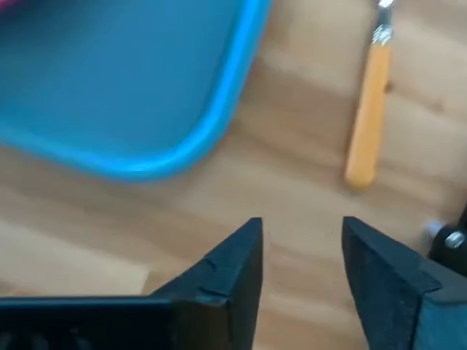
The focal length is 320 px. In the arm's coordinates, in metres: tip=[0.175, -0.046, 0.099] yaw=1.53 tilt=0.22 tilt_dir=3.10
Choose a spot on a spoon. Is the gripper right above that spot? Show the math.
Spoon: pixel (370, 115)
Where the gripper would land: (289, 178)
Offset right in the picture ≈ 0.054 m
Offset up in the picture ≈ 0.045 m
Picture right, in the arm's axes = (cos(yaw), sin(yaw)) = (cos(1.53), sin(1.53)) = (0.041, 0.999)
Picture up, in the arm's axes = (-sin(yaw), cos(yaw)) = (-0.999, 0.041)
Move = offset right · picture right + offset up · picture up = 0.054 · (0.041, 0.999) + 0.045 · (-0.999, 0.041) = (-0.043, 0.056) m
New position = tip + move = (0.175, -0.046) + (-0.043, 0.056) = (0.132, 0.010) m
Distance to move = √((-0.043)² + 0.056²) = 0.071 m
Lined up (within 0.02 m)? 0.071 ≥ 0.02, so no
